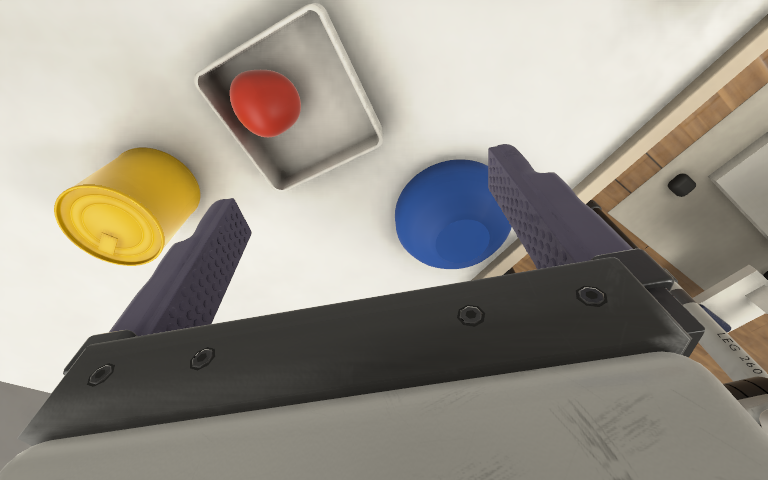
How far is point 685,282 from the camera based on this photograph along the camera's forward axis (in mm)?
1822

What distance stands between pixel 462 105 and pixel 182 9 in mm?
269

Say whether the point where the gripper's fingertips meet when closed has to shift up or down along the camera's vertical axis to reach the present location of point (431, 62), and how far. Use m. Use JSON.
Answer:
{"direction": "up", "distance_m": 0.149}

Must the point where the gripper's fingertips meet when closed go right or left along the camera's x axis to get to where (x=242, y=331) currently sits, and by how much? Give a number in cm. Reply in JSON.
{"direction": "left", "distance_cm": 1.8}

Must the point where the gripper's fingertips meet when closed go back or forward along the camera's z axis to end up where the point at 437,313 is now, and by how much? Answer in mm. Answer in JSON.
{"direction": "back", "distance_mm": 89}

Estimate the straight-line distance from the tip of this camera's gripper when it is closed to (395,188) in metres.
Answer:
0.257

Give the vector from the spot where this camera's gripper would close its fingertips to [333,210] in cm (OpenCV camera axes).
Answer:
(-5.3, -1.5, 26.8)

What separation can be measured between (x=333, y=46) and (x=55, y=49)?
253 millimetres

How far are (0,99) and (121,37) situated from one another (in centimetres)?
14.9

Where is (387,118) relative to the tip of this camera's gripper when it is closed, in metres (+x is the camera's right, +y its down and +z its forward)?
(0.013, -0.106, 0.204)

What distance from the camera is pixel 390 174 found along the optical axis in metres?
0.393

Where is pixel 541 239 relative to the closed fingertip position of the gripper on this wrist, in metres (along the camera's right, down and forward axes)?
(0.057, 0.021, -0.050)

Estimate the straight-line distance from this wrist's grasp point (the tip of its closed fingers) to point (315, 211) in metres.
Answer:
0.279

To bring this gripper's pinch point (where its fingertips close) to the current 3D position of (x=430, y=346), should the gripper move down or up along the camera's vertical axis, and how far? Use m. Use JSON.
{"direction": "down", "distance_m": 0.039}

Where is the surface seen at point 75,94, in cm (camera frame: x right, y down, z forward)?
(-30.2, -14.3, 33.2)

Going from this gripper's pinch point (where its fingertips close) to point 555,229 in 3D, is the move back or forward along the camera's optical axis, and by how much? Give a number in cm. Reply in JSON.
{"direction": "back", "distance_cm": 5.8}

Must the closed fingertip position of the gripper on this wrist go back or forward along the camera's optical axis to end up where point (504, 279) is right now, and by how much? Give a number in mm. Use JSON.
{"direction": "back", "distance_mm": 86}

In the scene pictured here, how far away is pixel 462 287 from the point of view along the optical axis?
0.065 meters

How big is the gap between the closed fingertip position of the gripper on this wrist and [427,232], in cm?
23.4

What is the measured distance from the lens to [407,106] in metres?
0.348
